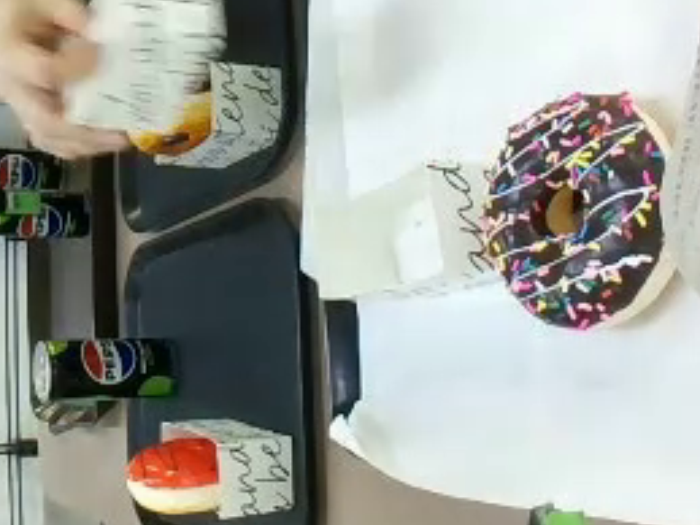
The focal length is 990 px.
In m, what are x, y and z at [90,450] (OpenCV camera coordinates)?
(-0.245, 0.181, 0.908)

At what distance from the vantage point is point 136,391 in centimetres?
73.7

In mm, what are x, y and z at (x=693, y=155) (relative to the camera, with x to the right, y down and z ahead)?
(117, -36, 321)

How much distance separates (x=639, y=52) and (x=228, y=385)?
40.9 cm

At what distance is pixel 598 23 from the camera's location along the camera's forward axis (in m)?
0.384

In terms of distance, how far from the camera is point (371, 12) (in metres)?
0.523

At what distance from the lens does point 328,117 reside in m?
0.557

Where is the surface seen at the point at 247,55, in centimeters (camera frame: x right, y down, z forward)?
(-7.0, -14.4, 67.5)

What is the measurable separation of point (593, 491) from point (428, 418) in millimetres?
119

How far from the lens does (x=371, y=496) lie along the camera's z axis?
54.9cm

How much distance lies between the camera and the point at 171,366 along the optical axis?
0.757m

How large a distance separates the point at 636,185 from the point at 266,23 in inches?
14.58

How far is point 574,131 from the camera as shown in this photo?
36.5 cm

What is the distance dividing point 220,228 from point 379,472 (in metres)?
0.238

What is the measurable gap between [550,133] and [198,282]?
40.4 cm

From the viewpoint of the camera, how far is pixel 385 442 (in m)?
0.512

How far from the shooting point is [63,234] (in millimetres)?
948

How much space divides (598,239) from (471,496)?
159 mm
